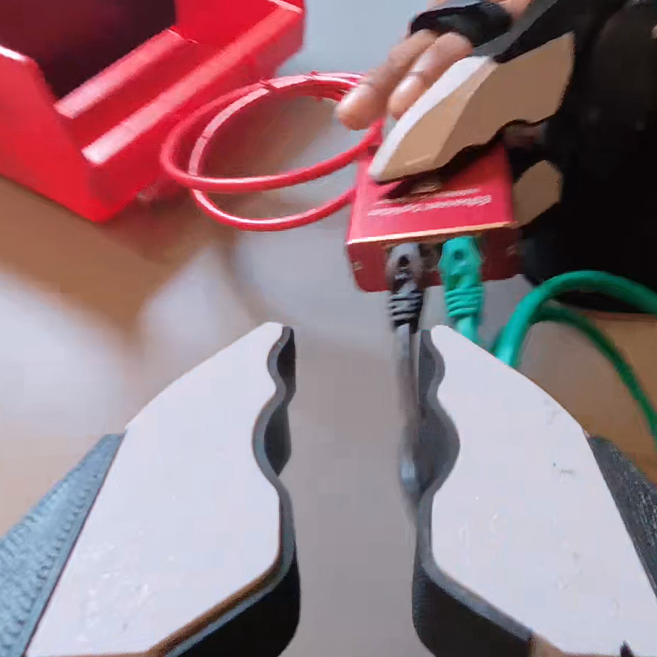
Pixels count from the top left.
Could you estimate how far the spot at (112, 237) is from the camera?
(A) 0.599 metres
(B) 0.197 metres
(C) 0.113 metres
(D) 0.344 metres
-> D
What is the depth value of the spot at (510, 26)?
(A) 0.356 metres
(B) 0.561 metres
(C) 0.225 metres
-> C
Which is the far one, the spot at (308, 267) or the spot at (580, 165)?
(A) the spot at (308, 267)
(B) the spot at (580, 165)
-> A
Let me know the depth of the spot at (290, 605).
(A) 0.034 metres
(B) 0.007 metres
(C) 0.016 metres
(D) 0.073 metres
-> D
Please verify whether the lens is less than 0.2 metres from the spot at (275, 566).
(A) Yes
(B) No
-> A
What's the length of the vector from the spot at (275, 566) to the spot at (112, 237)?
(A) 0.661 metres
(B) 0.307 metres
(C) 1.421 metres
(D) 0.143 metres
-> B
